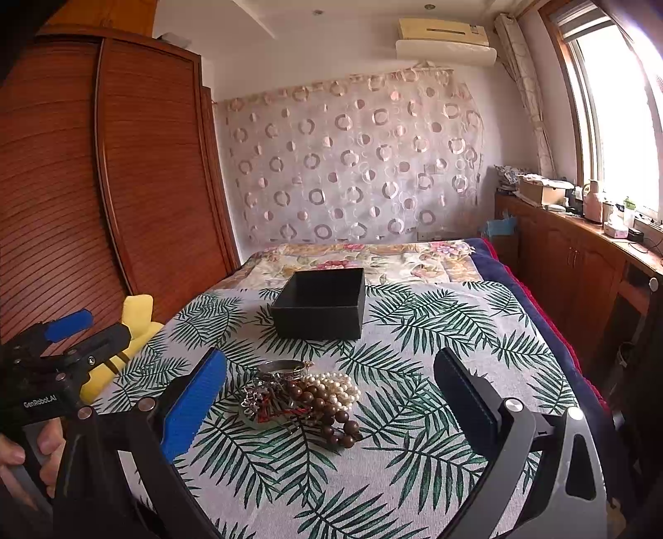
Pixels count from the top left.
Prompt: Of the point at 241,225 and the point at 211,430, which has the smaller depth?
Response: point at 211,430

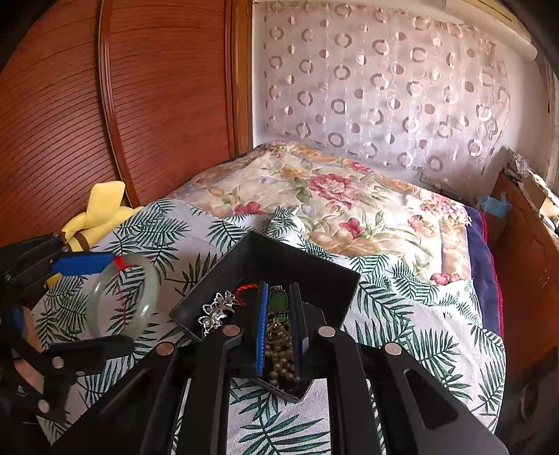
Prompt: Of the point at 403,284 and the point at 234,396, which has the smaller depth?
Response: point at 234,396

